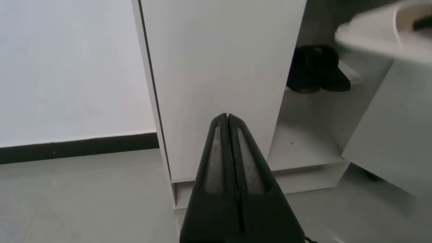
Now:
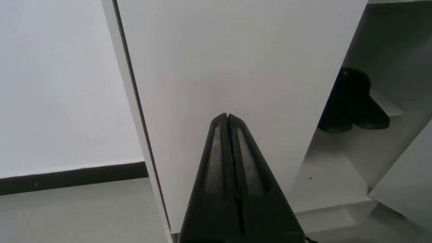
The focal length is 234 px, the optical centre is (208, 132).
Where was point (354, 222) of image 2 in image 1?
[330, 184]
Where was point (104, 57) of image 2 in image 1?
[118, 36]
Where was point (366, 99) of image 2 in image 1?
[333, 70]
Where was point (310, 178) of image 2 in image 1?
[291, 142]
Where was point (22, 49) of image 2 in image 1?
[53, 27]
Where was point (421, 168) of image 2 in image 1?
[376, 124]
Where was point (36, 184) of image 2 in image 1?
[54, 152]
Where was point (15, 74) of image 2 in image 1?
[45, 48]
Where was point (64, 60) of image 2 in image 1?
[86, 37]
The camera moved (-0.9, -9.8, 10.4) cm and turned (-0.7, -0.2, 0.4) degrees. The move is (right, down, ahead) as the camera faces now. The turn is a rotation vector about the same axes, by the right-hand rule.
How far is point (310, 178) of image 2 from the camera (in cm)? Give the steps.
Same point in image 1: (291, 142)
Lens distortion: small
Without the rotation = (291, 142) rotated by (0.7, 0.2, -0.4) degrees = (292, 139)
Disparity in y = 139 − 178 = -39 px
Pixels from centre = 139 − 132 = 7 px
Depth = (focal length × move down − pixels from centre × move ahead) ÷ disparity = (234 × (-9.8) − 7 × 10.4) ÷ (-39) = (-2293.2 − 72.8) ÷ (-39) = -2366 ÷ (-39) = 60.7 cm
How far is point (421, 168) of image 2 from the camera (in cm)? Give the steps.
Same point in image 1: (376, 124)
Lens distortion: small
Without the rotation = (376, 124) rotated by (0.7, 0.2, -0.4) degrees = (377, 120)
Disparity in y = 120 − 168 = -48 px
Pixels from centre = 120 − 132 = -12 px
Depth = (focal length × move down − pixels from centre × move ahead) ÷ disparity = (234 × (-9.8) − (-12) × 10.4) ÷ (-48) = (-2293.2 − (-124.8)) ÷ (-48) = -2168.4 ÷ (-48) = 45.2 cm
